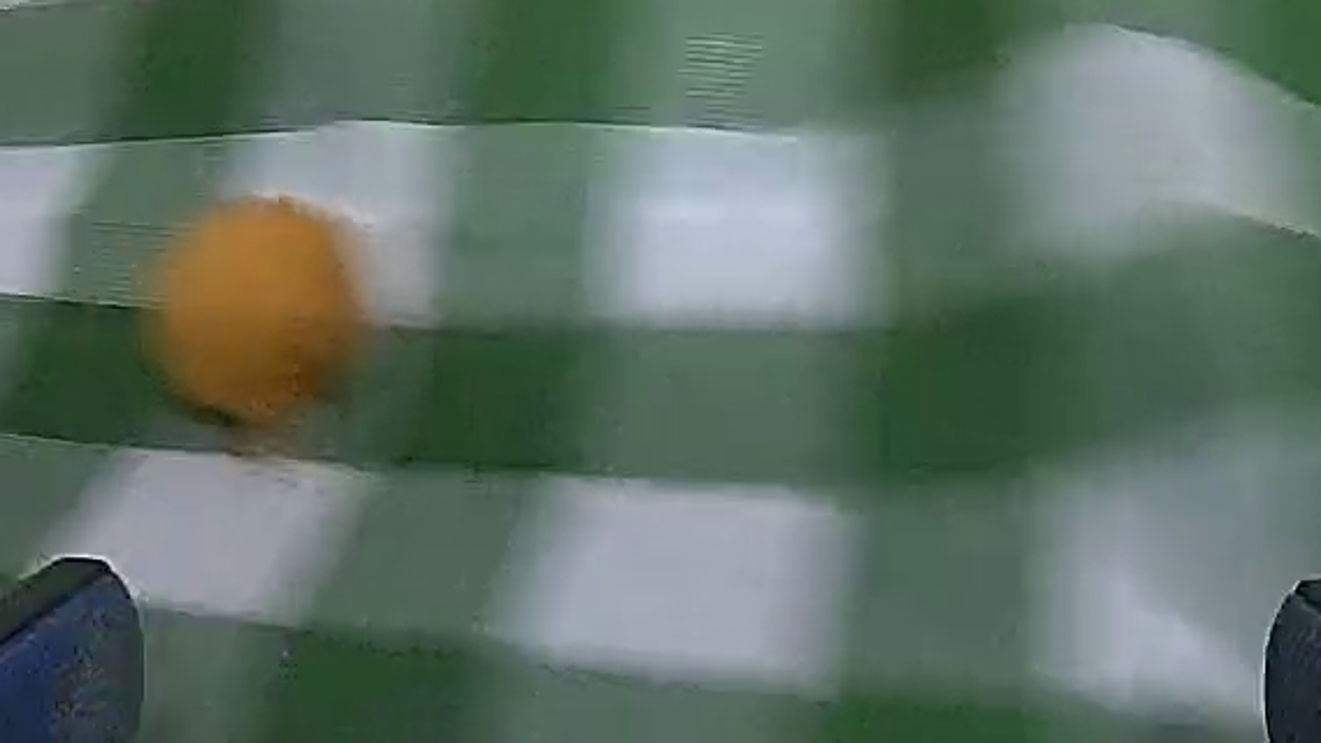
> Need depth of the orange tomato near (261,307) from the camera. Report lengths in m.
0.218 m, roughly.
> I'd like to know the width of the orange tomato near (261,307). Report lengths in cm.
Maybe 3.1 cm.
